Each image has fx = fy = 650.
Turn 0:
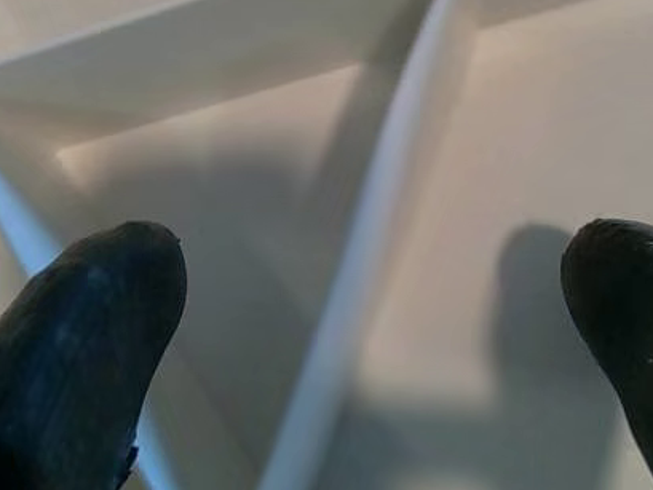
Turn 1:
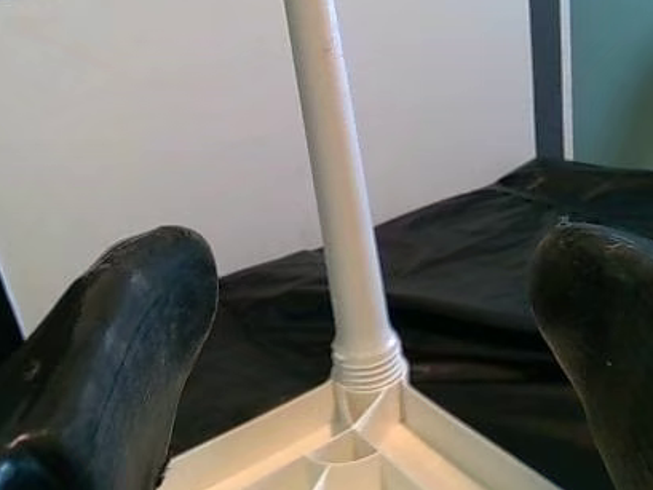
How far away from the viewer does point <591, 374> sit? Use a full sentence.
Point <591, 374> has a depth from the camera of 3.3 inches.

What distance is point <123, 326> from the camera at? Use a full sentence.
Point <123, 326> appears at a camera distance of 2.8 inches.

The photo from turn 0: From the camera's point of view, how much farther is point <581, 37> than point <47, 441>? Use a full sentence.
The depth of point <581, 37> exceeds that of point <47, 441> by 2.1 inches.

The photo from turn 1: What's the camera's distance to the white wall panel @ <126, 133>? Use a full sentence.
The white wall panel @ <126, 133> appears at a camera distance of 24.8 inches.

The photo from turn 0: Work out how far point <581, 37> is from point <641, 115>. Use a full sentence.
Measured point to point, point <581, 37> and point <641, 115> are 0.7 inches apart.

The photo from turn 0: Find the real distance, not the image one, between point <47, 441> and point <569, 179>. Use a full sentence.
Taking depth into account, point <47, 441> and point <569, 179> are 3.6 inches apart.

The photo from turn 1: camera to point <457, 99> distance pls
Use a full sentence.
The estimated depth of point <457, 99> from the camera is 33.0 inches.

